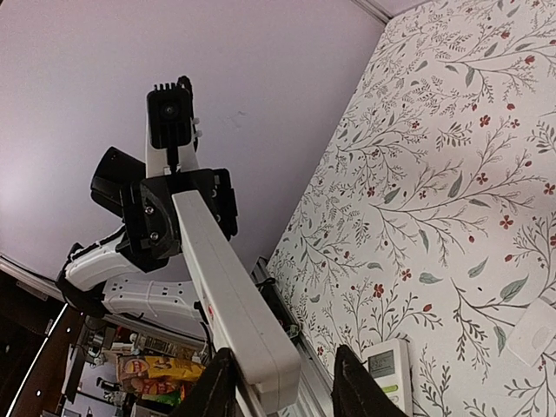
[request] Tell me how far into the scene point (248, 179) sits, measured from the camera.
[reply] approx. 67.8cm
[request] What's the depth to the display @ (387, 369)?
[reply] approx. 26.3cm
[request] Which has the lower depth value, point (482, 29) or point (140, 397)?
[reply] point (482, 29)
